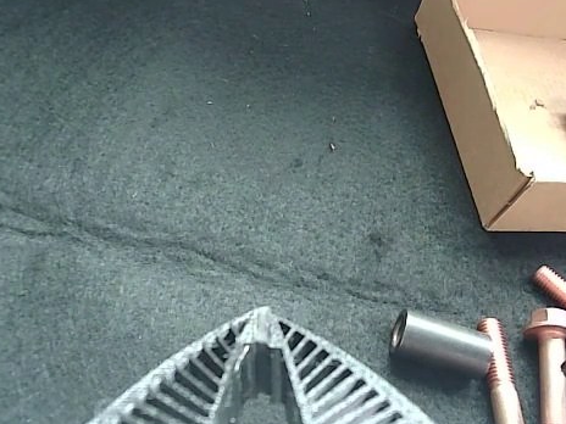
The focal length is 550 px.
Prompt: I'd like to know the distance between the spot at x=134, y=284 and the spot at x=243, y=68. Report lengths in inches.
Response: 4.8 inches

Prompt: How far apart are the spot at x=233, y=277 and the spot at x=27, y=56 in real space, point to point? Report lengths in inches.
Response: 5.2 inches

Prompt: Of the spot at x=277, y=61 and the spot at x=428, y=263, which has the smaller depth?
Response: The spot at x=428, y=263

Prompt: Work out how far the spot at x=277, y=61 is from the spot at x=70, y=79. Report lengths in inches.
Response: 3.8 inches

